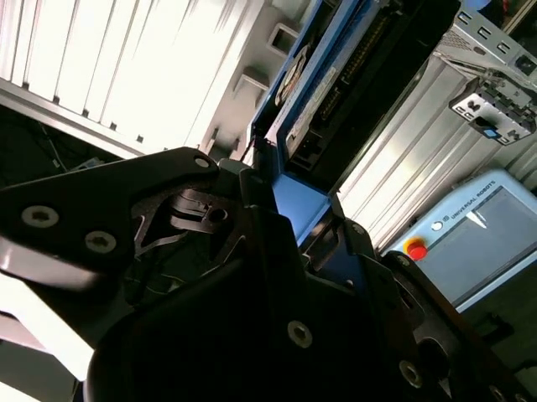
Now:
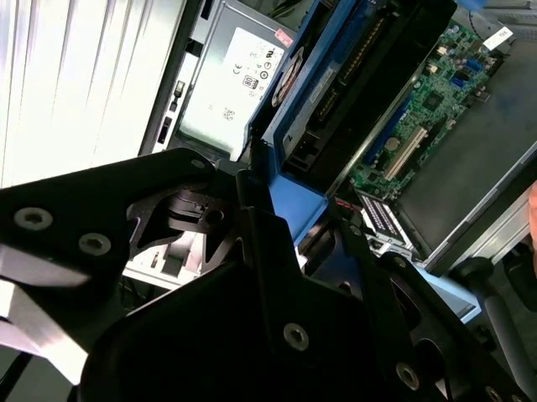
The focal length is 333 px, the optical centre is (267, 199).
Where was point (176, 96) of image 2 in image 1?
out of view
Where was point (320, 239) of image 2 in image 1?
moved
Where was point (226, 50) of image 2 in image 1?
out of view
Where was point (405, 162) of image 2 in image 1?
[519, 23]
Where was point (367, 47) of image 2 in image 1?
moved
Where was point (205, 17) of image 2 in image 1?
out of view
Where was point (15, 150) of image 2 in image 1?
out of view
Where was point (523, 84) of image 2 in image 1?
out of view
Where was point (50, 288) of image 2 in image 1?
on the gripper
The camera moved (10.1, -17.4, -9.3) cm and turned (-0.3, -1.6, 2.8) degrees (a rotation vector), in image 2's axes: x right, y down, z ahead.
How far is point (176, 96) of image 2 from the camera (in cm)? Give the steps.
In image 1: out of view, so can't triangulate
Depth by eye ≈ 27.9 cm
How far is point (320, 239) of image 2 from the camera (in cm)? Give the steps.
In image 1: it moved, so can't triangulate
Depth by eye ≈ 13.1 cm
